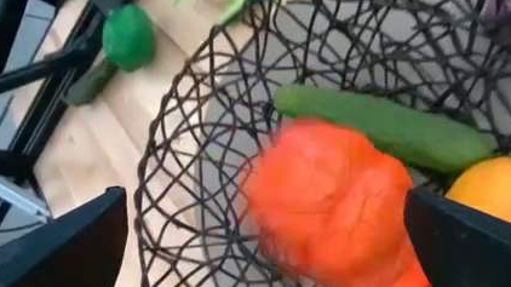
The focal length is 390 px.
fingertip-to-lemon distance (m) = 0.171
